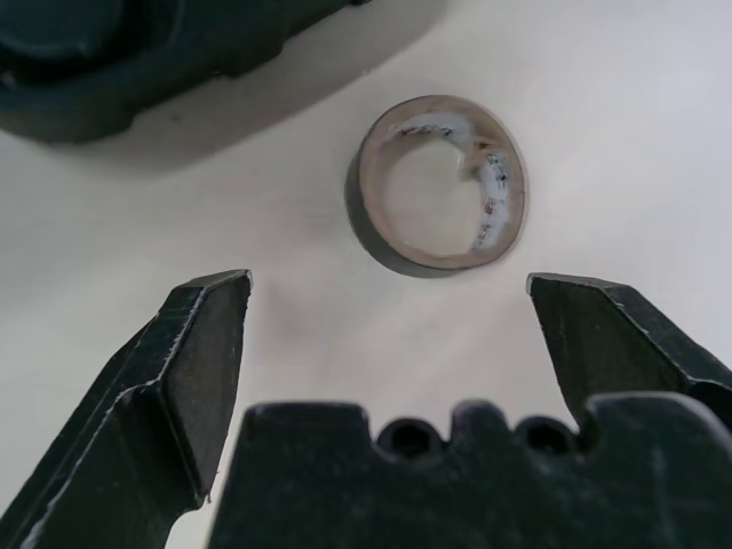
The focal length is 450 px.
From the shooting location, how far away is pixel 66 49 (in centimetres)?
9.7

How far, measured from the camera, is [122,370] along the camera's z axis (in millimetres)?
61

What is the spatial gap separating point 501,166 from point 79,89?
10.5 centimetres

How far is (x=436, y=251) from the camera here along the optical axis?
130 mm

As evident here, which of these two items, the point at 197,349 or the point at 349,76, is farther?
the point at 349,76

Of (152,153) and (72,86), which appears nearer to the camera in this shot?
(72,86)

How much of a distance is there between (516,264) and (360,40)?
8.3cm

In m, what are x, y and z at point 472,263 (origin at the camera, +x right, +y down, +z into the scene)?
(0.030, -0.002, 0.121)

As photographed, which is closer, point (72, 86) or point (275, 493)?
point (275, 493)

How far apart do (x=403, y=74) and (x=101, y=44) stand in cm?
8.1

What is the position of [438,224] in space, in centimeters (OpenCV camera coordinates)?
(2.3, -1.4, 13.3)

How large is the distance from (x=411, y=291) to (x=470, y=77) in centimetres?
7.1

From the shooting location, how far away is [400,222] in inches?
5.09

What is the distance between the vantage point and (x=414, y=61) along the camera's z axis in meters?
0.140

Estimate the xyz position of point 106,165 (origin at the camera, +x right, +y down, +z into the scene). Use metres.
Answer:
(-0.063, -0.027, 0.113)

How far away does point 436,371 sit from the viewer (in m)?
0.130

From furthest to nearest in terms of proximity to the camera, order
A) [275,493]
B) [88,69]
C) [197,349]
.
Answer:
[88,69] → [197,349] → [275,493]

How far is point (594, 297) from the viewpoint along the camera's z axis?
80 mm

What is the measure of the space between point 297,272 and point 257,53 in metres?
0.057

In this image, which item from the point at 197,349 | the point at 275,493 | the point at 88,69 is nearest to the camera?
the point at 275,493

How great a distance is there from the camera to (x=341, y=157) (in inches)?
5.19

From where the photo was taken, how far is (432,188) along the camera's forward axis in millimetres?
134

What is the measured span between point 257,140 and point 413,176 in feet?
0.148
